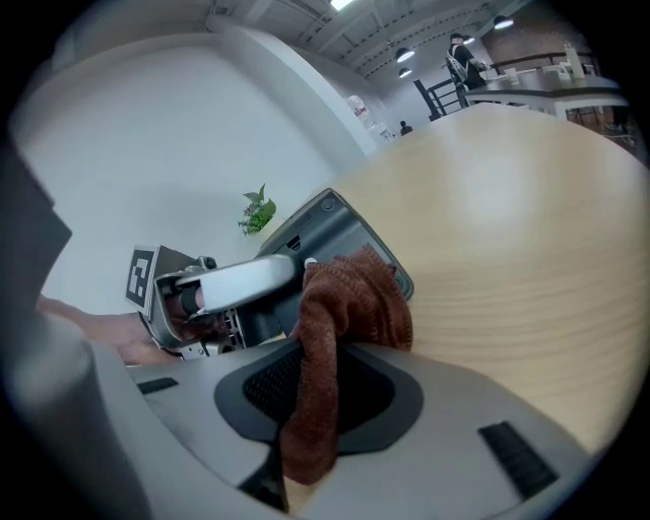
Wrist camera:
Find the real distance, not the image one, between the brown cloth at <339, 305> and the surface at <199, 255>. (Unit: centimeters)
approx. 66.0 centimeters

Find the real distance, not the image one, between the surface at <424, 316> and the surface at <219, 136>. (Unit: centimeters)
approx. 106.7 centimeters

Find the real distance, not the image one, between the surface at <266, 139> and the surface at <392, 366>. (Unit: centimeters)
approx. 116.2 centimeters

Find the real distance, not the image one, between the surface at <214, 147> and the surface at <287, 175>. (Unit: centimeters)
approx. 44.5 centimeters

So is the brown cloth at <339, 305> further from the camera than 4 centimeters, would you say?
yes

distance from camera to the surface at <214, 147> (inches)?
approx. 22.8 inches

